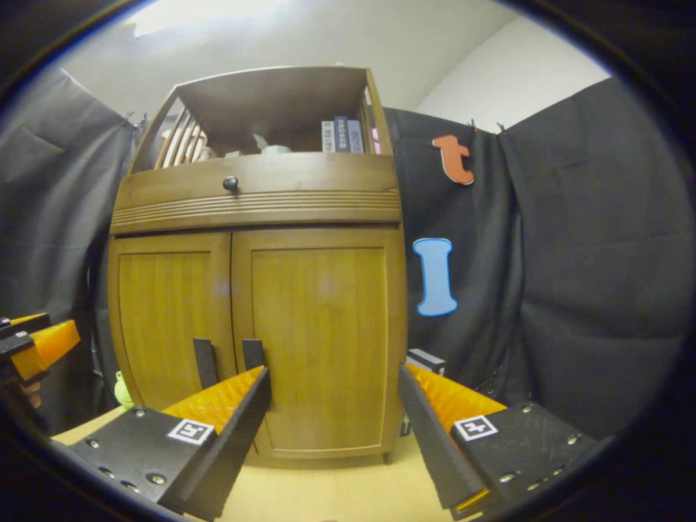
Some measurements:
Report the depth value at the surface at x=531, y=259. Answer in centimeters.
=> 85.5 centimeters
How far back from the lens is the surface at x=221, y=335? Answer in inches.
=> 13.7 inches
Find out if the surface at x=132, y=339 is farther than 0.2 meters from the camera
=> yes
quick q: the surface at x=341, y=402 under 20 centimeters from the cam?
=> no
